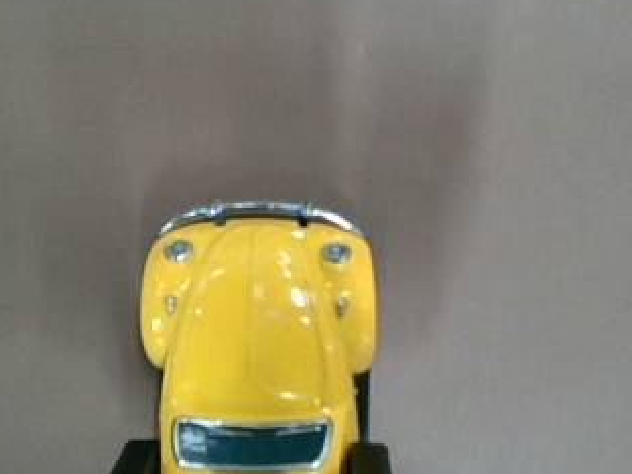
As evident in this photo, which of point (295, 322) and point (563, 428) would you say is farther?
point (563, 428)

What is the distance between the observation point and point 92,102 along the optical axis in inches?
6.14

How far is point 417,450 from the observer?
174mm

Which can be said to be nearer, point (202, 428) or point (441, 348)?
point (202, 428)

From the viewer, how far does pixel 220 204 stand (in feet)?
0.52

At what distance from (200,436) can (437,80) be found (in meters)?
0.08

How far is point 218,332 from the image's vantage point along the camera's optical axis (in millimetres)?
144

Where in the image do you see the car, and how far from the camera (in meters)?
(250,464), 0.143 meters

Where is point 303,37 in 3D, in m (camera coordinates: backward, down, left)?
(-0.154, -0.039, 0.002)

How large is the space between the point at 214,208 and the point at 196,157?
0.43 inches

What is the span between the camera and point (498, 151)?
16.0 centimetres

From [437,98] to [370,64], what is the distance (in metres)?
0.01

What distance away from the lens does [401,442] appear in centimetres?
17.3

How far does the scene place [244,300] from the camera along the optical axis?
0.476 feet

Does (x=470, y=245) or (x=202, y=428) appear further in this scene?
(x=470, y=245)

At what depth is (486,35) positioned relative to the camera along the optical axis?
15.5 centimetres

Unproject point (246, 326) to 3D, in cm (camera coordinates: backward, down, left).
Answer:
(-14.5, 1.6, 1.3)

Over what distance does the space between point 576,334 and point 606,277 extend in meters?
0.01
